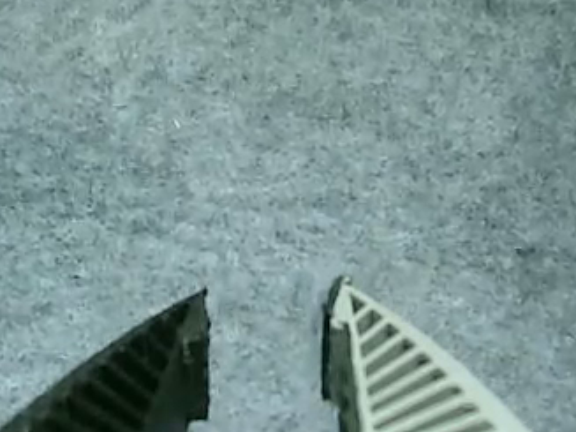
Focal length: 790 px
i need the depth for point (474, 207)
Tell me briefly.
Close to 0.196 metres.

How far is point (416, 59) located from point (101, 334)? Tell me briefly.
About 0.102 metres apart.

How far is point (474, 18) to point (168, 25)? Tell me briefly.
Close to 0.078 metres.

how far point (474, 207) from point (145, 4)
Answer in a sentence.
That's roughly 0.096 metres.

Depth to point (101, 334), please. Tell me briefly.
0.185 metres from the camera.

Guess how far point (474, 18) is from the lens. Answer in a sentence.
The depth is 0.203 metres.

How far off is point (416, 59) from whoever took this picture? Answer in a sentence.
That's 0.201 metres.

